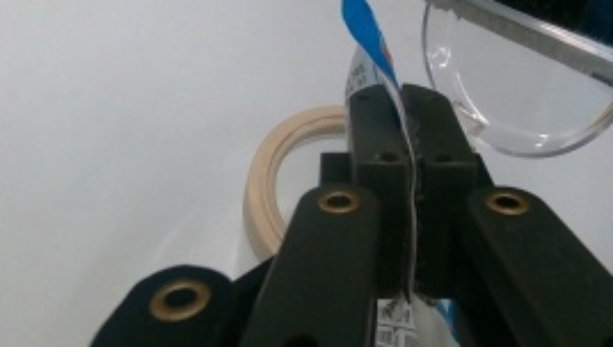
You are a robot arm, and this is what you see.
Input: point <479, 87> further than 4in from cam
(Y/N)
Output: Y
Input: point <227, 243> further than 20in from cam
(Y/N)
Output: N
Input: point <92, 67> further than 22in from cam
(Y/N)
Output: N
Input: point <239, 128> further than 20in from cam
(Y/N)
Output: N
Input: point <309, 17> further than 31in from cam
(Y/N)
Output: N
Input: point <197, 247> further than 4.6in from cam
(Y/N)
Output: Y
